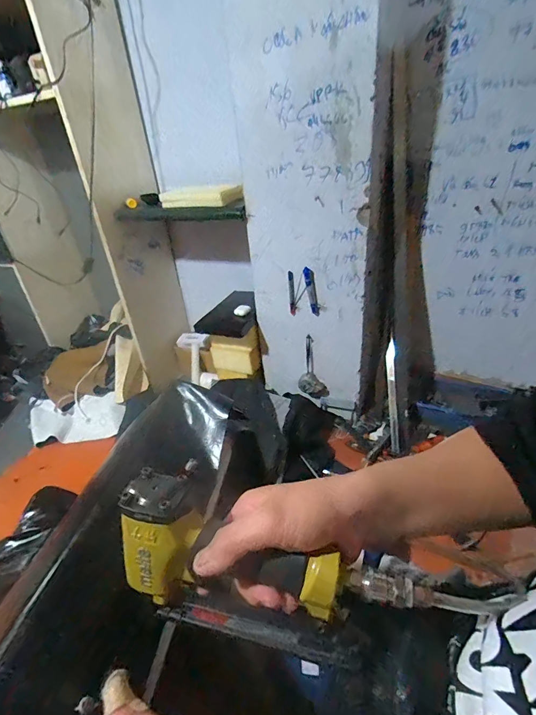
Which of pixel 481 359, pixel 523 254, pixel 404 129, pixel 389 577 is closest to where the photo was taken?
pixel 389 577

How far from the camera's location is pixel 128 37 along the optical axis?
110.3 centimetres

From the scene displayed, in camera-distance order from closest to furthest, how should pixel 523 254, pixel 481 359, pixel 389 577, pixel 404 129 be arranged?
pixel 389 577
pixel 404 129
pixel 523 254
pixel 481 359

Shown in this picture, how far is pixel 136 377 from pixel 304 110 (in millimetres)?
968

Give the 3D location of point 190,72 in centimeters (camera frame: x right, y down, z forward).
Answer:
(-21.3, -78.0, 102.2)

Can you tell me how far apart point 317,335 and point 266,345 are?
0.177 meters

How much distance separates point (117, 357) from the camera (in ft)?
4.456

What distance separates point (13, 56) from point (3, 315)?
0.948 meters

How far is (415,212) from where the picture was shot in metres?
1.028

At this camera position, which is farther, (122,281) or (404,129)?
(122,281)

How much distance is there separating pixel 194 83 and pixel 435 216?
2.489 ft

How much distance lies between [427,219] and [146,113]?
92.9 centimetres

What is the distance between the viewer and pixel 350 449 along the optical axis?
1.100 meters

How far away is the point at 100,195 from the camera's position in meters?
1.115

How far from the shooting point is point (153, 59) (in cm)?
110.5

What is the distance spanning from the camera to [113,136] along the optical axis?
1.109m

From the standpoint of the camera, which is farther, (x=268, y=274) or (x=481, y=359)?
(x=481, y=359)

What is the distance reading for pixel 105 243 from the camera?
1.181 metres

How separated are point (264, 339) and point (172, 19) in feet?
3.067

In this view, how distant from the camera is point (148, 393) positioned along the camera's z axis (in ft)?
4.375

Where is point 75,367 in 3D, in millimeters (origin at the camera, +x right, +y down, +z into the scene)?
(-746, 39, 1425)

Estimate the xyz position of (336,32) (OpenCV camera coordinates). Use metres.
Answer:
(0.132, -0.625, 0.724)
